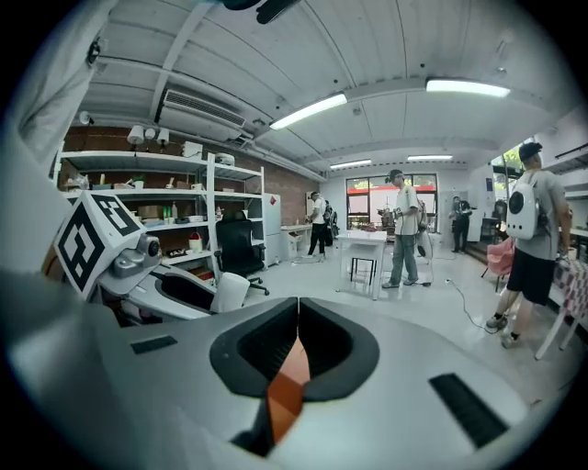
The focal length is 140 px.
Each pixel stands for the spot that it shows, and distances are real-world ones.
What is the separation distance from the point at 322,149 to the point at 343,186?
187.6 cm

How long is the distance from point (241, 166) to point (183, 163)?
146.8 cm

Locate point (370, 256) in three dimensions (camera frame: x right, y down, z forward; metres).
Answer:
(0.900, 0.329, 1.620)

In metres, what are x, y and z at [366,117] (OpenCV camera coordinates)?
(1.234, -2.106, 1.986)

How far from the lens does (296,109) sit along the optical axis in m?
1.556

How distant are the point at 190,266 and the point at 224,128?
2396 mm

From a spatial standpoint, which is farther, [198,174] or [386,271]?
[386,271]

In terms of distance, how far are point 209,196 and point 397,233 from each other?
2.677m

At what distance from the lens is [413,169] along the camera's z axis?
3.672 meters

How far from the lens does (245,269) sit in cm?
158.3

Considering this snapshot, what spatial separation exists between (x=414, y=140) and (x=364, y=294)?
3564mm

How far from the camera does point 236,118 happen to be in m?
1.749

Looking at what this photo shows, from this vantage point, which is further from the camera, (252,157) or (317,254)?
(317,254)

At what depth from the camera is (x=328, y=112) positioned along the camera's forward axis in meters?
1.995

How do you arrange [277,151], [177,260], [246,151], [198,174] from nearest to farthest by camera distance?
[177,260] → [198,174] → [246,151] → [277,151]

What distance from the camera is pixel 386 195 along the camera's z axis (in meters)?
4.317

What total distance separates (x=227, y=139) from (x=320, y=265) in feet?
10.273

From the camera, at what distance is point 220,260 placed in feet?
5.120

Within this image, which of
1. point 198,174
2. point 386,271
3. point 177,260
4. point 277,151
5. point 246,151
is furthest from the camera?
point 277,151

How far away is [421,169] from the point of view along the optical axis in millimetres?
3526

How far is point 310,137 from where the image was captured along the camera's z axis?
2901 millimetres

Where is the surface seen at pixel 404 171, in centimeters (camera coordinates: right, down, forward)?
(360.7, -203.8, 385.8)

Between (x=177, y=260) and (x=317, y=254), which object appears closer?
(x=177, y=260)
